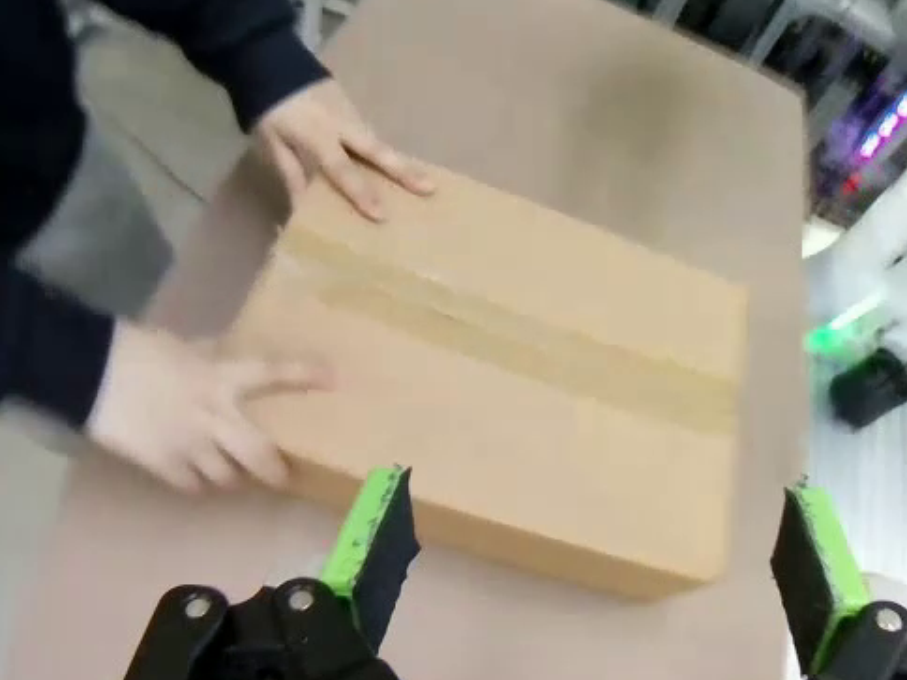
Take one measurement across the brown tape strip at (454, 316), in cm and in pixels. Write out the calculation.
True span ≈ 35.0 cm
Endpoints: (274, 253), (735, 416)
Span in pixels = sqrt((735 - 274)^2 + (416 - 253)^2) = 489 px
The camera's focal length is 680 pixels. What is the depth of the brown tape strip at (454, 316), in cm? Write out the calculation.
Distance from the camera = focal length * true span / span in pixels = 680 * 35.0 / 489 = 48.7 cm
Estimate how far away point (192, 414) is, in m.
0.362
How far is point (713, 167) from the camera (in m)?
0.768
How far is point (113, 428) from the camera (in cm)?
34.1
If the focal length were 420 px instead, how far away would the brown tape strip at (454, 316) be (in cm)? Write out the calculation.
Distance from the camera = focal length * true span / span in pixels = 420 * 35.0 / 489 = 30.1 cm
